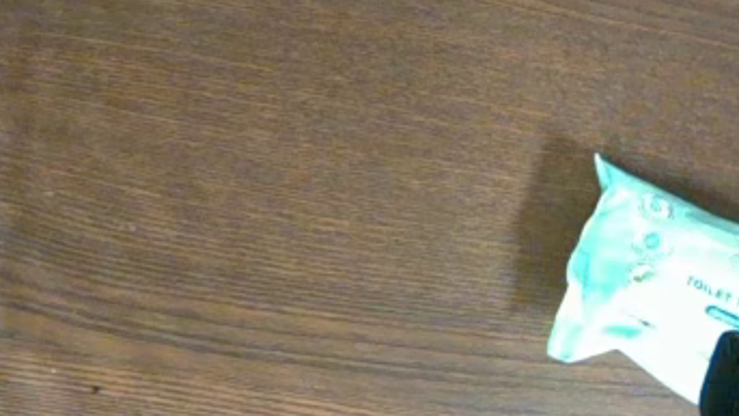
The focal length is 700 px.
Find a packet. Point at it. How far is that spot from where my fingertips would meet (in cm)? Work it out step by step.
Where the fingertips would meet: at (310, 389), depth ≈ 9.5 cm
Packet: at (681, 276), depth ≈ 26.5 cm
Forward = object depth - fingertip depth = 26.5 - 9.5 = 17.0 cm
Right of the fingertips ≈ 14.0 cm
Down from the fingertips ≈ 1.8 cm
Total distance = sqrt(forward^2 + right^2 + down^2) = sqrt(17.0^2 + 14.0^2 + 1.8^2) = 22.1 cm
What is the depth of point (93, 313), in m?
0.284
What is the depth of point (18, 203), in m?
0.288
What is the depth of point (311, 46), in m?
0.303
